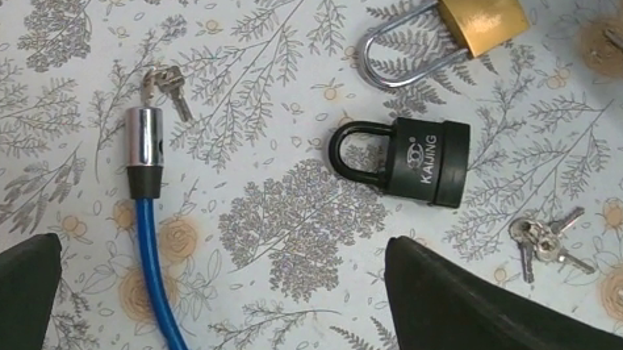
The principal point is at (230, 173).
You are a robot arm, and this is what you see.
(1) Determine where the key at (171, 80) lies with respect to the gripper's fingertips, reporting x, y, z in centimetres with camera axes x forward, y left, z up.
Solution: (24.8, 3.9, 8.3)
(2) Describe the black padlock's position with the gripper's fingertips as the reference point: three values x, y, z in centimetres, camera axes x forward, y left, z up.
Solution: (21.4, -12.6, 1.8)
